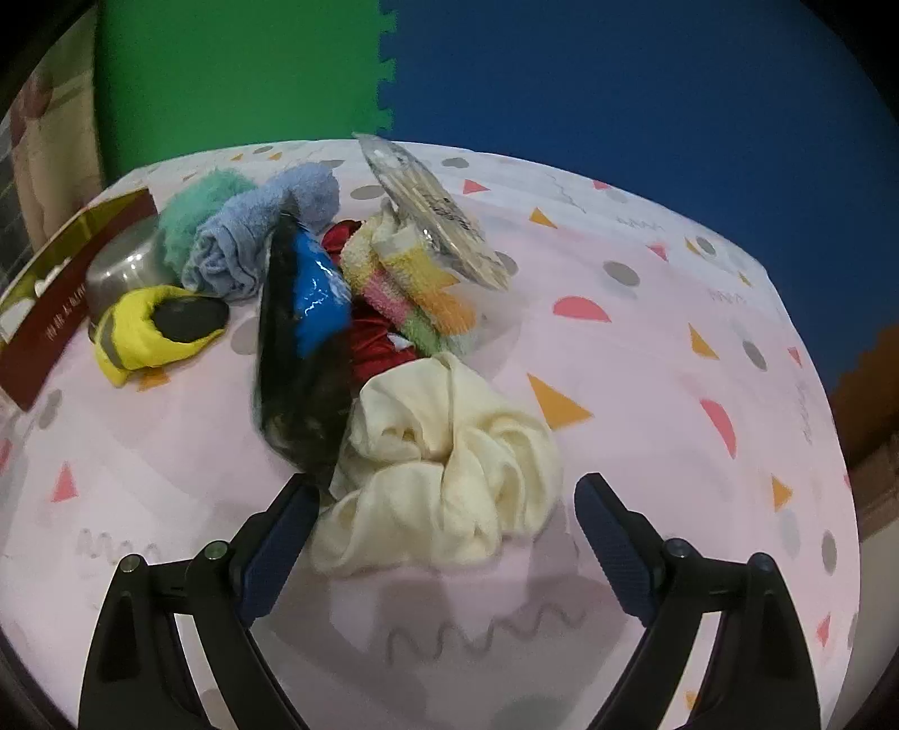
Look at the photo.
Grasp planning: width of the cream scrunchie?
76 millimetres
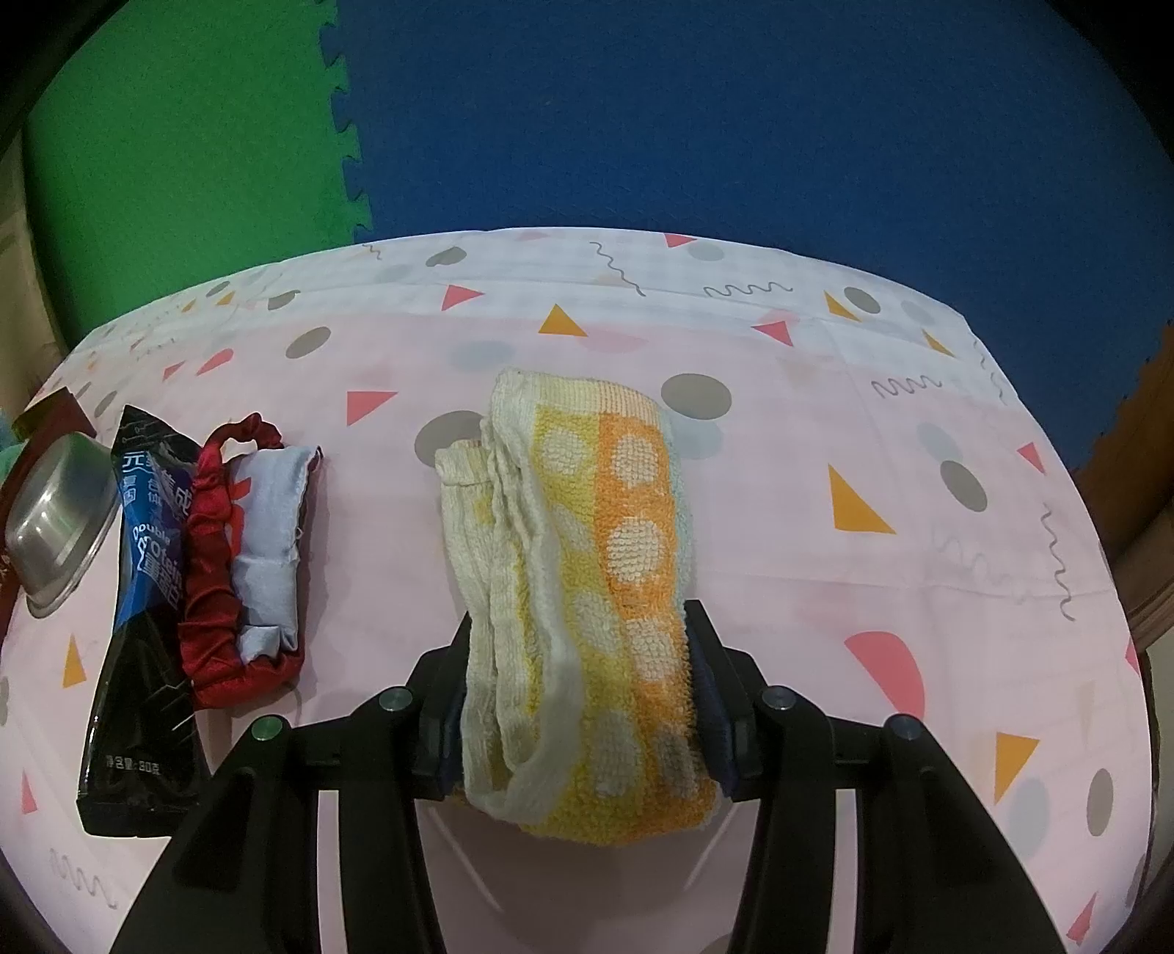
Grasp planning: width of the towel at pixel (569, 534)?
50 millimetres
